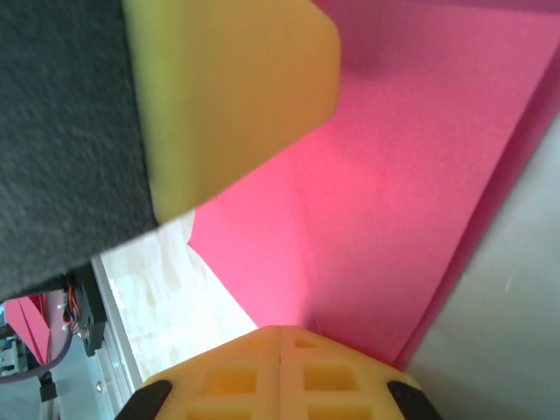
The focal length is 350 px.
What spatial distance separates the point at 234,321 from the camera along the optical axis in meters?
0.12

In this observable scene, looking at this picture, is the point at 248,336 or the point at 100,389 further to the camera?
the point at 100,389

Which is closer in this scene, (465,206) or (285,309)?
(465,206)

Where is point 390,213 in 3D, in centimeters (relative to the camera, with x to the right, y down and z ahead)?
(2.3, 0.0, 7.2)

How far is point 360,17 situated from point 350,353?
0.07 m

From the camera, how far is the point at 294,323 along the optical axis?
0.10 metres

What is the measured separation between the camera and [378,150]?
73 mm

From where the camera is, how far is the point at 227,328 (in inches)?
5.02

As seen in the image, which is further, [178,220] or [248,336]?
[178,220]

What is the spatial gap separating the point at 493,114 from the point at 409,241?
0.03 meters

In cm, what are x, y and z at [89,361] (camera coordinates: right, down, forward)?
(-18.5, 14.4, 33.1)

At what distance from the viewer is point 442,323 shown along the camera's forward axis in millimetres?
65

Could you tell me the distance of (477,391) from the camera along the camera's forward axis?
0.06m

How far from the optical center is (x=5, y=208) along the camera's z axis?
0.03 metres

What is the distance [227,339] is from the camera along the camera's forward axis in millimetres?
128

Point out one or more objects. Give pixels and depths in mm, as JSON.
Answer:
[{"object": "sheet", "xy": [394, 201], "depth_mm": 72}]

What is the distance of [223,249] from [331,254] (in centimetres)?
5.1

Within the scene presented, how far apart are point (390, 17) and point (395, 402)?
7.1 cm
